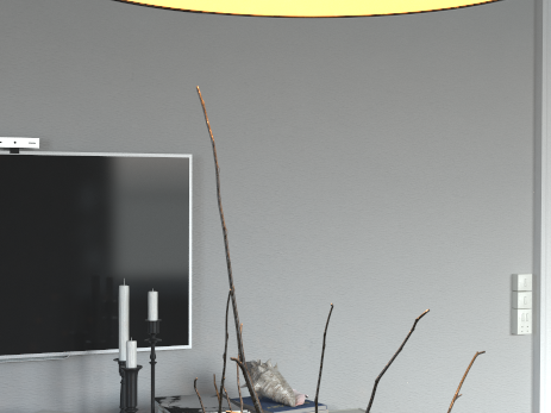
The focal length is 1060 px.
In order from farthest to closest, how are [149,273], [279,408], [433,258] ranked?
1. [433,258]
2. [149,273]
3. [279,408]

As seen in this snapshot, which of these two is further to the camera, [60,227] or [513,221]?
[513,221]

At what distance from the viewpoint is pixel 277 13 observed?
125cm

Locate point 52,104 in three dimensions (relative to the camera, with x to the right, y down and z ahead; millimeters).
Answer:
(-666, -307, 3198)

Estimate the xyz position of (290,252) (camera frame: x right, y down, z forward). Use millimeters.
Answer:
(52, 153, 3478)

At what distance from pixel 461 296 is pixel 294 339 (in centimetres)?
65

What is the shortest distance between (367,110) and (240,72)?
463 millimetres

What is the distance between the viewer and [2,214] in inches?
123

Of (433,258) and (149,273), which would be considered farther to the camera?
(433,258)

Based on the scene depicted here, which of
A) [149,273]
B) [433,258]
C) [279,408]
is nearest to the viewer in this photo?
[279,408]

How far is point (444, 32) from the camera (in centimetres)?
367

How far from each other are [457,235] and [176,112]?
3.60 feet

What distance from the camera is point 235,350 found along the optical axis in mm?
3413

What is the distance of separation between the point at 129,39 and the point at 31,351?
988mm

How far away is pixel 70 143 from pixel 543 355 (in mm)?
1839

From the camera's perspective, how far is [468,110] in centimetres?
371

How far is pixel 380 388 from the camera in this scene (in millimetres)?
3603

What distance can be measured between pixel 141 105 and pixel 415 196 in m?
1.01

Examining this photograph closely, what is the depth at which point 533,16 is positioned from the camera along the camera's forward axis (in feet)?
12.5

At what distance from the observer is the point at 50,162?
316 centimetres

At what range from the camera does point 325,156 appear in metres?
3.52

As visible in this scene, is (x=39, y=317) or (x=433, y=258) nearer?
(x=39, y=317)

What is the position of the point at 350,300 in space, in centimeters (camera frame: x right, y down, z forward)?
(25, 32, 356)
